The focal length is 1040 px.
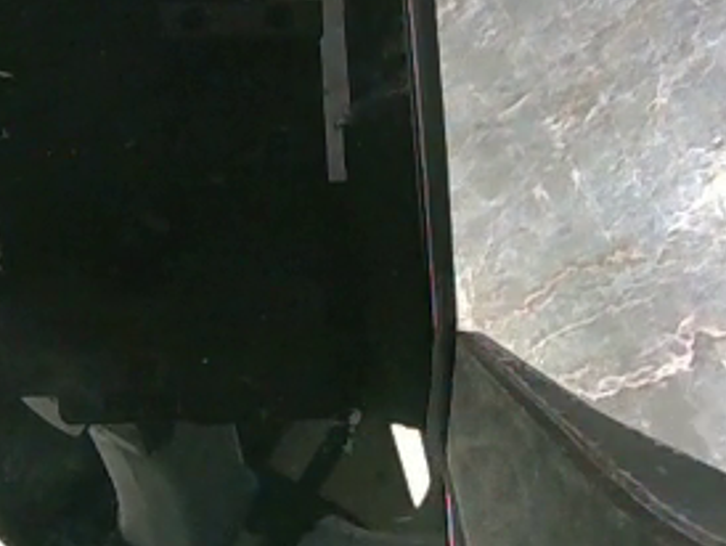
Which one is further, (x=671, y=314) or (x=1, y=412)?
(x=671, y=314)

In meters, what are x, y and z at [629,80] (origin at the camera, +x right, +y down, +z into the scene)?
(0.067, -0.049, 0.274)

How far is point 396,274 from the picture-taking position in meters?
0.14

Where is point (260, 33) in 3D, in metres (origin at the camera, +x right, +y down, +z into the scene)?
(-0.012, -0.029, 0.123)

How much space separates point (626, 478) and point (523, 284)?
21.3cm

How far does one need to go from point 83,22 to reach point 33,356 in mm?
46

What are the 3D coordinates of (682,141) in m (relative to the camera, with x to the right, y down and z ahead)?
(0.078, -0.033, 0.269)

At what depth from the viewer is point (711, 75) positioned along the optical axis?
261mm

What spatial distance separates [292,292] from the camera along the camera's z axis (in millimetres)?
137

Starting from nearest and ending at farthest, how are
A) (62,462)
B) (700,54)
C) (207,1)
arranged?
(207,1) < (62,462) < (700,54)

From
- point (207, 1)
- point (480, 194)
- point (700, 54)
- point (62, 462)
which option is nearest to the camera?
point (207, 1)

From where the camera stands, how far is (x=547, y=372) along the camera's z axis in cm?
30.8

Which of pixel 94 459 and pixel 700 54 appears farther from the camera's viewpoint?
pixel 700 54

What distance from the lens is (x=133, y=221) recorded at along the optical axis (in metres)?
0.13

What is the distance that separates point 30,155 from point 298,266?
3.7cm

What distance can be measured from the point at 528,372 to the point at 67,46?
67mm

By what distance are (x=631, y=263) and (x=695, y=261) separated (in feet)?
0.06

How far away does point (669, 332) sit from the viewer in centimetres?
28.2

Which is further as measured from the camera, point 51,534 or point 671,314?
point 671,314

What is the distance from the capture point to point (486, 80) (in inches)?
11.83

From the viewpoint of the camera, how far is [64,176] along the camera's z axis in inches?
5.00

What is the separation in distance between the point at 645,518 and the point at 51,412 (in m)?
0.08

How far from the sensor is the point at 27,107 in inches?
4.84
